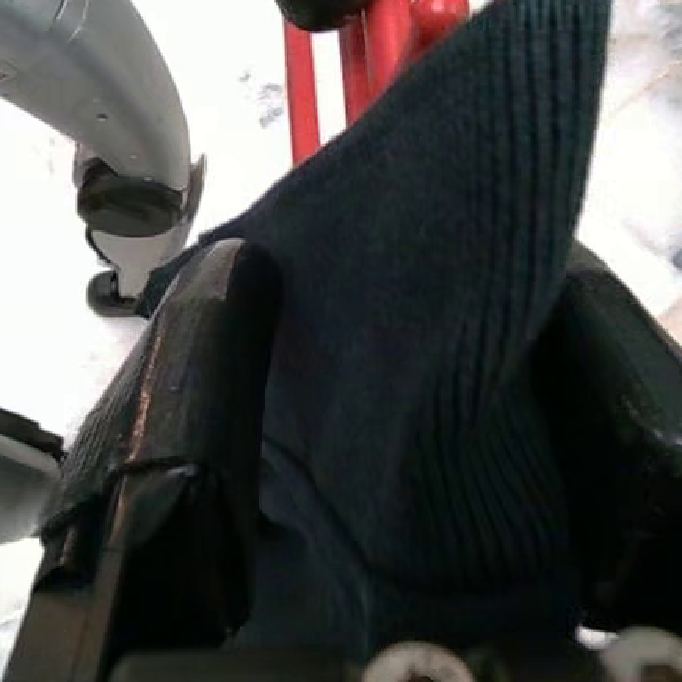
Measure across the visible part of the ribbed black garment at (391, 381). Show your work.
Physical size ≈ 6.6 cm
Endpoints: (378, 646), (408, 73)
Apparent size = sqrt((408 - 378)^2 + (646 - 73)^2) = 574 px
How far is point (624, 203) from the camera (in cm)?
91.9
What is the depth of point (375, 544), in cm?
7.6
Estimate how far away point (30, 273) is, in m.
0.798
